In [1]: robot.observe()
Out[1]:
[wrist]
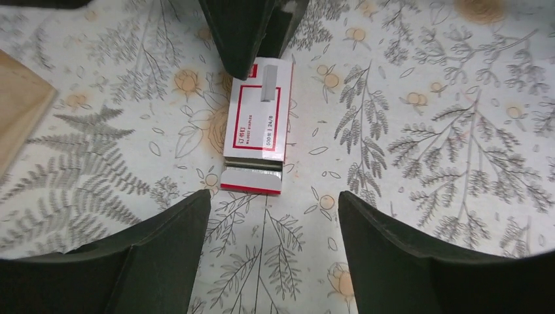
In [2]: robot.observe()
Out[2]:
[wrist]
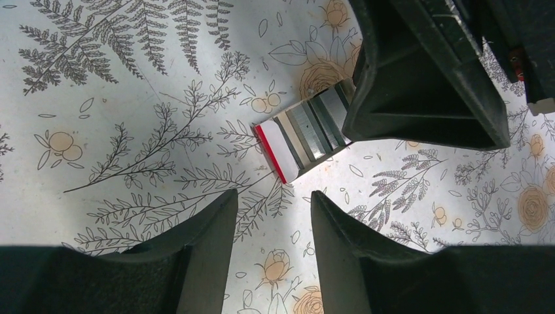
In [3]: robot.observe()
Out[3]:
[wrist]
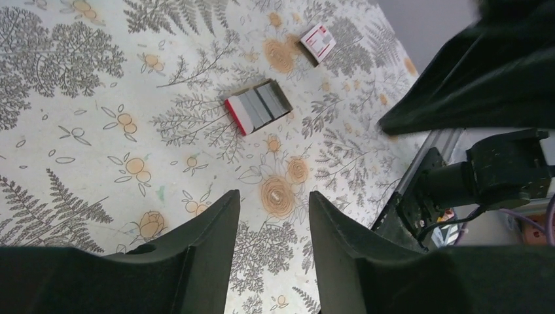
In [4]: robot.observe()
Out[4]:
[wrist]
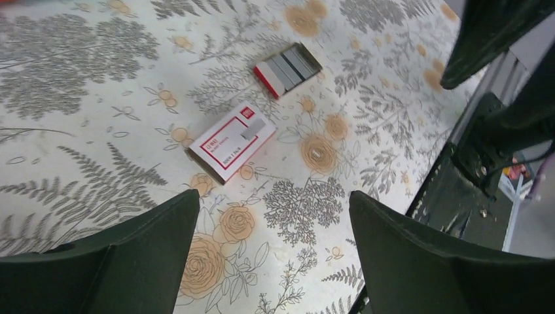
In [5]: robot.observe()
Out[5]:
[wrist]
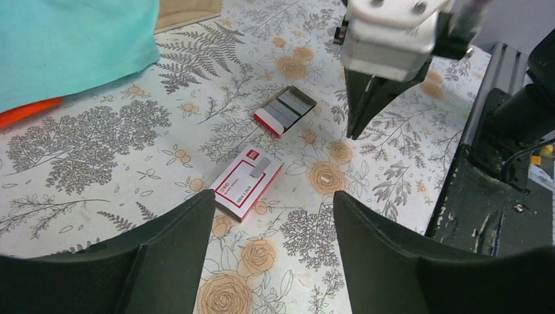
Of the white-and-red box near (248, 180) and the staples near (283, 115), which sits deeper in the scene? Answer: The more distant is the staples.
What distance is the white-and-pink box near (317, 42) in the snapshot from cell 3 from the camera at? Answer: It's 0.374 m away.
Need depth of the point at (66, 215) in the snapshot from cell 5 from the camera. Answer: That's 0.211 m.
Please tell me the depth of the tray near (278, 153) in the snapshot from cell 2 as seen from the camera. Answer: Roughly 0.164 m from the viewpoint.
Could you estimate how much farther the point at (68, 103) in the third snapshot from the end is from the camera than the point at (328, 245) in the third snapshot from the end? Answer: Just about 0.098 m.
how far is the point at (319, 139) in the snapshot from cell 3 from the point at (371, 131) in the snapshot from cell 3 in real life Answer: roughly 0.117 m
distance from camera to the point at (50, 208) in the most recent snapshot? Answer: Its depth is about 0.211 m.
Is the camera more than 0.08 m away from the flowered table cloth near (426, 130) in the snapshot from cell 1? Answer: Yes.
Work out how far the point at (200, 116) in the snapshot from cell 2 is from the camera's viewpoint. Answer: 0.161 m, roughly.
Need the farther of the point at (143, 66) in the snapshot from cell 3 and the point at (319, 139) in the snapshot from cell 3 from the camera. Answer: The farther one is the point at (319, 139) in the snapshot from cell 3.
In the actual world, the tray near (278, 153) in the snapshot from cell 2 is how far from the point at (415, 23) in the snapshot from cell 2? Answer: About 0.102 m, straight-line.
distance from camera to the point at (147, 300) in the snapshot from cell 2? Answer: 0.054 m, roughly.
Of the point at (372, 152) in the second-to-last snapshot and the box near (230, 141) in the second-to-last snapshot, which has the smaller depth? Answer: The box near (230, 141) in the second-to-last snapshot is the nearer one.
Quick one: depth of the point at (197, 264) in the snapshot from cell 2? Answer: That's 0.076 m.
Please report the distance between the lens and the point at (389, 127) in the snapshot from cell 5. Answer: That's 0.353 m.
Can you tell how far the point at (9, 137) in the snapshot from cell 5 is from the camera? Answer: It's roughly 0.235 m from the lens.
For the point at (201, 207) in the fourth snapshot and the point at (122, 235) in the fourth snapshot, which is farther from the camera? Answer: The point at (201, 207) in the fourth snapshot, it's more distant.
